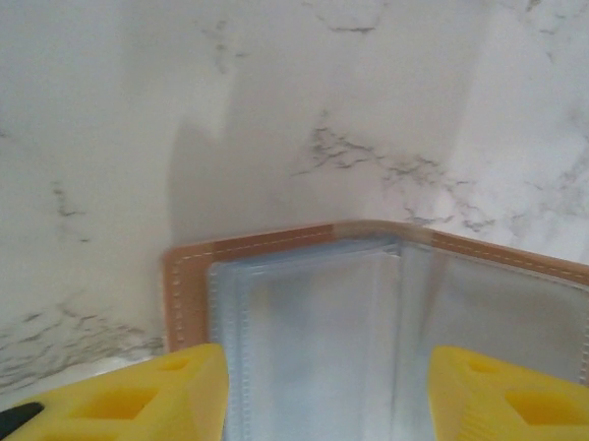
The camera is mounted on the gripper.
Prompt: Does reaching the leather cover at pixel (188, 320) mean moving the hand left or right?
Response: My answer: left.

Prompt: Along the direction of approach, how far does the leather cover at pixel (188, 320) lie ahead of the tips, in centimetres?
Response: Around 1.3 cm forward.

